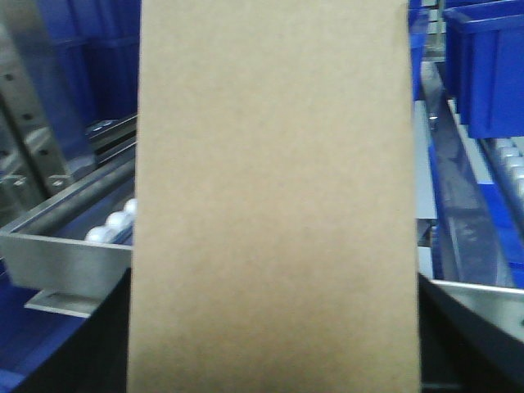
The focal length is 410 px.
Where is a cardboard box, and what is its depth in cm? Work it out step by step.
Pixel: (273, 196)
Edge pixels: (137, 196), (413, 196)
Size in the image = 413 − 137 = 276 px
Physical size ≈ 5.7 cm
Depth = focal length × physical size ÷ size in the image = 410 × 5.7 ÷ 276 = 8.5 cm
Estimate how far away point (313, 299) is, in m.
0.082
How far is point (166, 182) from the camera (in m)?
0.085
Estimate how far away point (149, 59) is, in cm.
8.8
